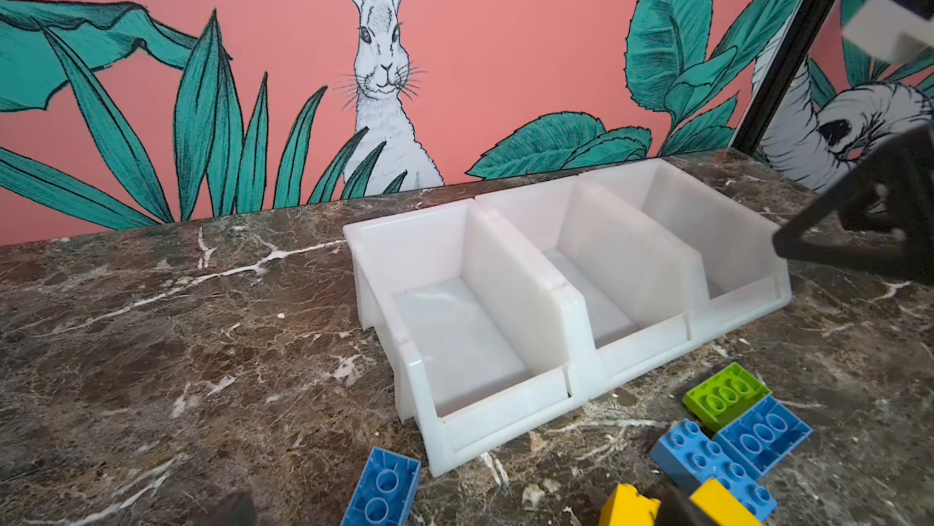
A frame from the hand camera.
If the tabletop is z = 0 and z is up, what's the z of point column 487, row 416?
It's 39 millimeters up.
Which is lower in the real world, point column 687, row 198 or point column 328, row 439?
It's point column 328, row 439.
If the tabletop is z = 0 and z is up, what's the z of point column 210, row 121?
Its height is 85 millimeters.
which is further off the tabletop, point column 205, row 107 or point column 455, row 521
It's point column 205, row 107.
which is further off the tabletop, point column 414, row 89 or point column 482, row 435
It's point column 414, row 89.
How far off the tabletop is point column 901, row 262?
Its height is 159 millimeters.
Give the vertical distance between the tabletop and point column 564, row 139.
Its height is 24 millimeters.
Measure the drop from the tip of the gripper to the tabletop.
I'd estimate 166 millimeters.
